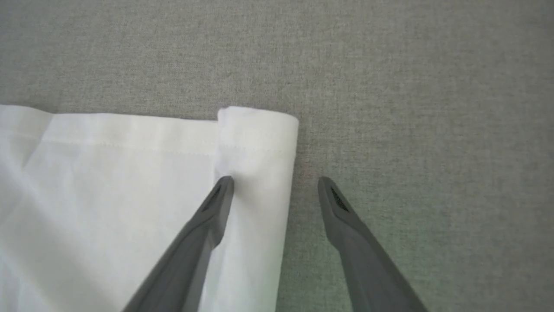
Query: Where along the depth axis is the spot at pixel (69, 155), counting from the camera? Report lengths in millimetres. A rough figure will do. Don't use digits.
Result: one hundred twenty-six millimetres
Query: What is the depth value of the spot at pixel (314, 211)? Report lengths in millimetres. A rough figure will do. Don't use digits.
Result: one hundred twelve millimetres
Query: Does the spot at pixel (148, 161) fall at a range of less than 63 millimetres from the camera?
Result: no
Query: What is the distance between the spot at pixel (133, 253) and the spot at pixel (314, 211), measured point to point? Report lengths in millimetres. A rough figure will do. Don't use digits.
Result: one hundred millimetres
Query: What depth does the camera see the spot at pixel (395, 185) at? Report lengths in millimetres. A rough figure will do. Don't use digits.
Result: one hundred eleven millimetres
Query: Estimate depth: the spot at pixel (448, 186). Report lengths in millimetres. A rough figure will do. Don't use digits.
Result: one hundred eight millimetres
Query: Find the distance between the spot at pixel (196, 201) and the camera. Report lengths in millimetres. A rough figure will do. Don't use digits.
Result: one hundred seventeen millimetres
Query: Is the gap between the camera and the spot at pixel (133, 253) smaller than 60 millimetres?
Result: no
